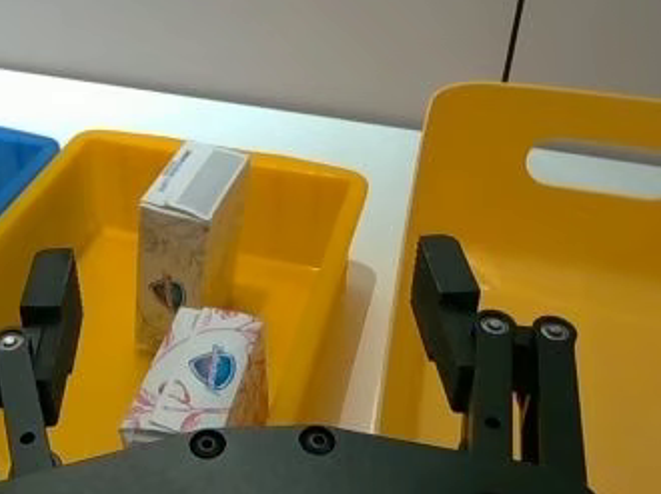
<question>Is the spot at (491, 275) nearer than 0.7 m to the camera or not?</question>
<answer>Yes</answer>
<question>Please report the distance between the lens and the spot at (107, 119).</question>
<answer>About 0.603 m</answer>
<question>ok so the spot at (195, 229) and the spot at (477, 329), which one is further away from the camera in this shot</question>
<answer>The spot at (195, 229)</answer>
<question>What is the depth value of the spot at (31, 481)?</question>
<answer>About 0.116 m</answer>
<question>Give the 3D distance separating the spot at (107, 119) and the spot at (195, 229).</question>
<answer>About 0.303 m</answer>
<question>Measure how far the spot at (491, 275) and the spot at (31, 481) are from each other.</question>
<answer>About 0.366 m</answer>
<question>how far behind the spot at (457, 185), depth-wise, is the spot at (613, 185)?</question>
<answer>About 0.123 m</answer>
